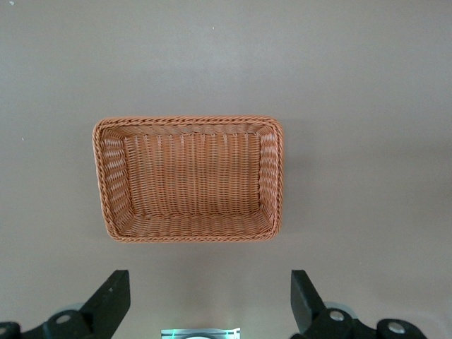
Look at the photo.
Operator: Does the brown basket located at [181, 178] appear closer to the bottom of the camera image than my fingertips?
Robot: No.
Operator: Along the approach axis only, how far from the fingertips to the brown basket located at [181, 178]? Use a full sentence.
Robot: To be level with the brown basket, the gripper must still advance 400 millimeters.
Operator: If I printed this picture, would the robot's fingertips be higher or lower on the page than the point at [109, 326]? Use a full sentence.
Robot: The robot's fingertips are higher in the picture.
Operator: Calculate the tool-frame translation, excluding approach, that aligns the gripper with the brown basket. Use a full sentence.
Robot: Getting the TCP in line with the brown basket takes 87 millimeters left and 16 millimeters up.
